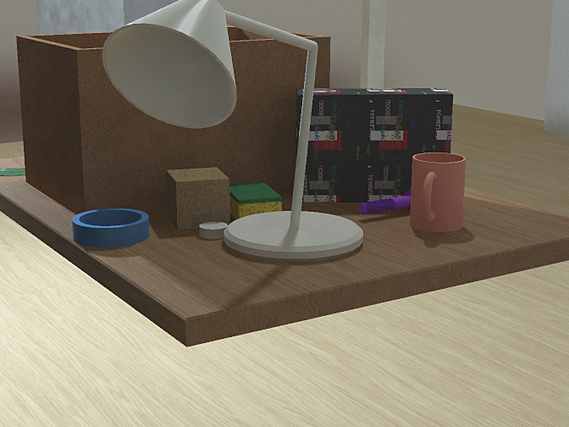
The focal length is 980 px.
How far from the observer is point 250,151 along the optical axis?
1.371 m

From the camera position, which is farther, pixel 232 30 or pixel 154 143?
pixel 232 30

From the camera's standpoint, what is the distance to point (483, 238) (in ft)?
3.903

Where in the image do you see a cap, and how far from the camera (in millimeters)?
[212,230], 1179 millimeters

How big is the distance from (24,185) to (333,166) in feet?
1.539

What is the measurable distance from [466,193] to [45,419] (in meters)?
1.427

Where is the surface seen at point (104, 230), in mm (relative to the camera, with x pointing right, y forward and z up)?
(-212, 1141, -20)

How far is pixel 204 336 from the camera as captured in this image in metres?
0.939

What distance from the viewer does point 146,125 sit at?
1280 mm

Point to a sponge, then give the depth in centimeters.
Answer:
(253, 199), 124.8 centimeters

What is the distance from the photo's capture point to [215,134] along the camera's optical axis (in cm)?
133.6

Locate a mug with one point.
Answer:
(437, 191)

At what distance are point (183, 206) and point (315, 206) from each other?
212mm

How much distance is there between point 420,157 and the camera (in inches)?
49.12

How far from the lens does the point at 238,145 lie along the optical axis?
135.9 centimetres

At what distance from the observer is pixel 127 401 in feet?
8.271

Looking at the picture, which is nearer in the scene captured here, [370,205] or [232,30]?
[370,205]

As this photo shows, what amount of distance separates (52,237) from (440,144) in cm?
53.6

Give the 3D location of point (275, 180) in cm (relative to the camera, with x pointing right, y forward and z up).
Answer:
(-1.3, 140.4, 4.7)
